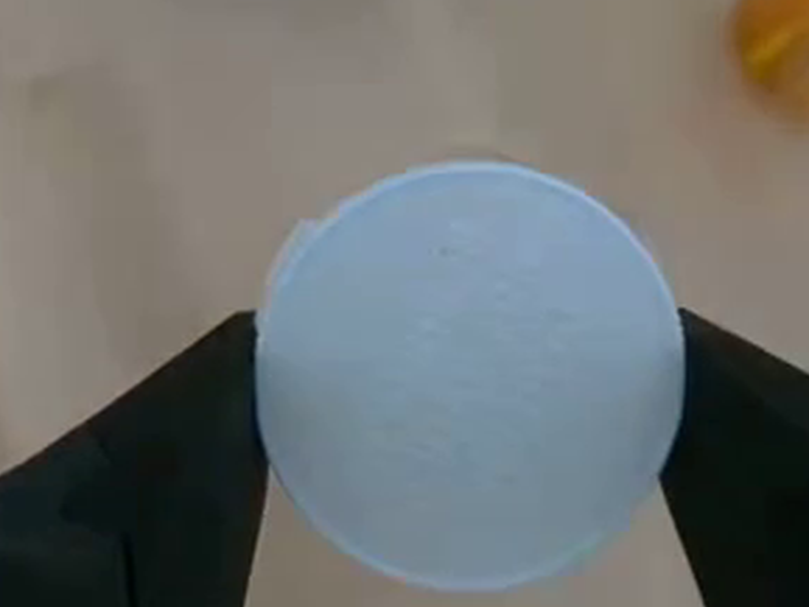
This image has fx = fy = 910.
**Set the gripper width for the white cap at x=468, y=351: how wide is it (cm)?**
4.3 centimetres.

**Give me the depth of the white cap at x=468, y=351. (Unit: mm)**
87 millimetres.

